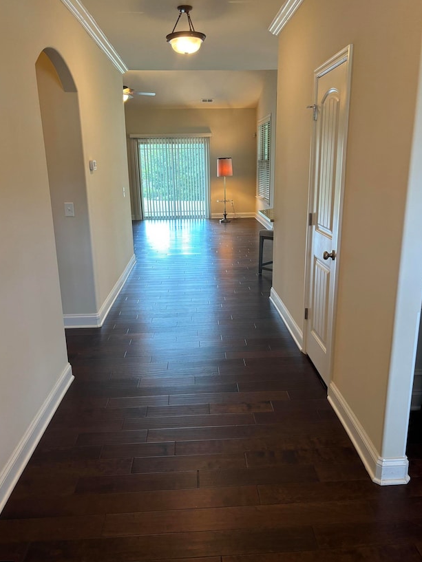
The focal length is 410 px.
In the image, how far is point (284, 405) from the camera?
2599 millimetres

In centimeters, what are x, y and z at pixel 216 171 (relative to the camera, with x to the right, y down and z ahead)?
(14, -289, 1067)

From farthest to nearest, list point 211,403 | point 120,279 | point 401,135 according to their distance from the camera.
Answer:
1. point 120,279
2. point 211,403
3. point 401,135

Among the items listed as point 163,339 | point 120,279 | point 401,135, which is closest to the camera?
point 401,135

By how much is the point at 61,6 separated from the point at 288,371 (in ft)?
10.3

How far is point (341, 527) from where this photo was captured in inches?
68.3

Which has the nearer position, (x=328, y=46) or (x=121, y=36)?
(x=328, y=46)

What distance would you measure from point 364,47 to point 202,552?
238 cm

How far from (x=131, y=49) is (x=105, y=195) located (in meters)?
1.64

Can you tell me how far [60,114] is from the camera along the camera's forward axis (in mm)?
3403

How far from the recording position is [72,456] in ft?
7.17

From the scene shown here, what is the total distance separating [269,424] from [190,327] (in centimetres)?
157

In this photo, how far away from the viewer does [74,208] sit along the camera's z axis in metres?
3.62

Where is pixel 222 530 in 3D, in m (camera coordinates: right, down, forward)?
(0.05, 1.06, 1.74)

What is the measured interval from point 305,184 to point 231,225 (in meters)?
6.59

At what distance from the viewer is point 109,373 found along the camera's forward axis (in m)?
3.06

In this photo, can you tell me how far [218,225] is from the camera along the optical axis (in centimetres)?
972

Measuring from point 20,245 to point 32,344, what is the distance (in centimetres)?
56

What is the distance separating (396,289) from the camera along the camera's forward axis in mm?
1725

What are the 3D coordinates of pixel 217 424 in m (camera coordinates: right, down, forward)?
(0.04, 0.85, 2.43)

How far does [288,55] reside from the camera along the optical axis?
3522mm

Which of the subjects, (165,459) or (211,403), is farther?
(211,403)

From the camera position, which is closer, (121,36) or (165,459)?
(165,459)
